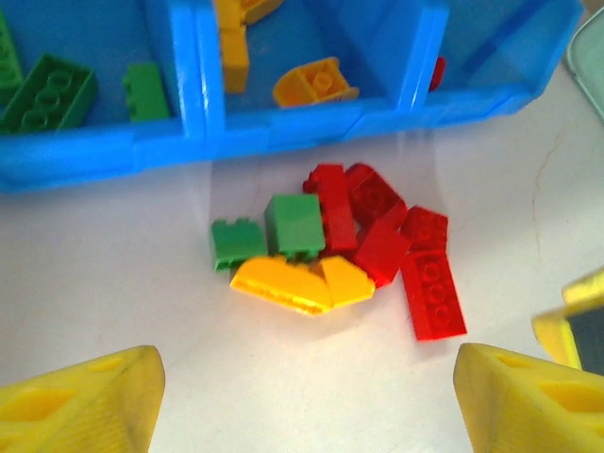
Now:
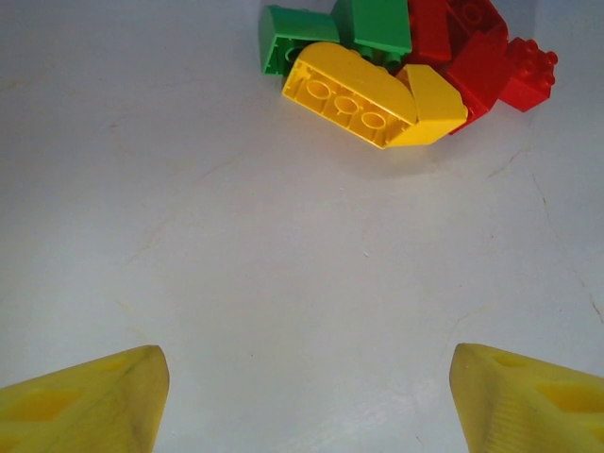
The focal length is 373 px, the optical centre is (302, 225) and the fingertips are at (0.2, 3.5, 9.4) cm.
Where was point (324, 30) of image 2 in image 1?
[255, 246]
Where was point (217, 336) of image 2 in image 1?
out of view
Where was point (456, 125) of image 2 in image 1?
[365, 298]
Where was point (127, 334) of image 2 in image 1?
out of view
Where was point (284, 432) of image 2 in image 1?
out of view
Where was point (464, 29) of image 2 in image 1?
[370, 212]
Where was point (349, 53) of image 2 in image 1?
[275, 263]
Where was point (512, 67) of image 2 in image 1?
[407, 242]
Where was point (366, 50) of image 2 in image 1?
[290, 253]
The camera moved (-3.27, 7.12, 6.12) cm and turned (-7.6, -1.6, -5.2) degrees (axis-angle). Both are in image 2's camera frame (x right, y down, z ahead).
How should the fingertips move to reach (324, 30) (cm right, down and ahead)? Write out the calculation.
Match in image 1: (255, 246)
Lens distortion: small
With the camera's turn undone = (255, 246) rotated by (7.6, 1.6, 5.2) degrees = (266, 193)
Parallax in y = 193 - 30 = 163 px
Pixels from centre = 193 - 225 = -32 px
Depth = (focal length * move down - pixels from centre * move ahead) / parallax = (373 * 7.12 - (-32) * 6.12) / 163 = (2655.76 - (-195.84)) / 163 = 2851.6 / 163 = 17.5 cm
Right of the camera ≈ 1.0 cm
Down from the camera ≈ -9.3 cm
From the fingertips = (right, down, depth) - fingertips = (1.0, -9.3, 17.5) - (0.2, 3.5, 9.4) = (0.8, -12.8, 8.1) cm
Between the fingers? no
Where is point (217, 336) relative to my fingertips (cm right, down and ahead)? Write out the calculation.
Match in image 1: out of view, so can't triangulate
Estimated depth ≈ 16.3 cm
Right of the camera = (x - centre x) * depth / focal length = (217 - 302) * 16.3 / 373 = -3.7 cm
Down from the camera = (y - centre y) * depth / focal length = (336 - 225) * 16.3 / 373 = 4.9 cm
From the fingertips = (right, down, depth) - fingertips = (-3.7, 4.9, 16.3) - (0.2, 3.5, 9.4) = (-3.9, 1.4, 6.9) cm
Between the fingers? no
